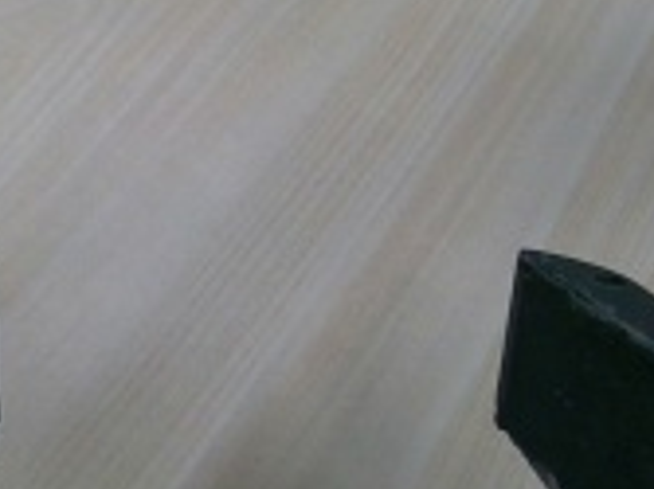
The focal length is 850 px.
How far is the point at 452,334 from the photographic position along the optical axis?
0.561 ft

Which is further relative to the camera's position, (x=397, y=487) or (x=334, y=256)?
(x=334, y=256)

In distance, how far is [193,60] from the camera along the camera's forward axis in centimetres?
20.3

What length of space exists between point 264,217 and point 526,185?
0.059 m

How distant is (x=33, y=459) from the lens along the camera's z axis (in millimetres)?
142

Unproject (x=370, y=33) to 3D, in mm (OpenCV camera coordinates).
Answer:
(10, -52, 216)

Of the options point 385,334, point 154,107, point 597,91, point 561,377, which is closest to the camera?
point 561,377

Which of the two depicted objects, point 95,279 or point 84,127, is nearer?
point 95,279

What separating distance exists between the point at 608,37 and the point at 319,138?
8.3 centimetres

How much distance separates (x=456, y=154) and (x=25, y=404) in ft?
0.355

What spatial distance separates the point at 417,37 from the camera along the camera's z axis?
8.58 inches

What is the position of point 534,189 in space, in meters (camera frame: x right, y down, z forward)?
(0.044, -0.012, 0.195)

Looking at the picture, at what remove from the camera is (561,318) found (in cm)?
9.6

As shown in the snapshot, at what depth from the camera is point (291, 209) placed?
0.597ft

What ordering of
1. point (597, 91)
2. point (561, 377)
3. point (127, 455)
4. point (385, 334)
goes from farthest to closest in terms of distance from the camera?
point (597, 91)
point (385, 334)
point (127, 455)
point (561, 377)

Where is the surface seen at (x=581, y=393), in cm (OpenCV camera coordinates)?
(2.6, 1.5, 9.3)

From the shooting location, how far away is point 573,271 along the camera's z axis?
0.331ft

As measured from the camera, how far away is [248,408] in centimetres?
15.5

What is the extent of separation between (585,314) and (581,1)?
6.40 inches

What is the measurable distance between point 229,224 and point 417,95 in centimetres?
5.9

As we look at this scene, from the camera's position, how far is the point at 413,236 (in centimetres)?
18.3

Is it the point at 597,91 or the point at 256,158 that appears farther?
the point at 597,91

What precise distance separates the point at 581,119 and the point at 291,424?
0.342 ft
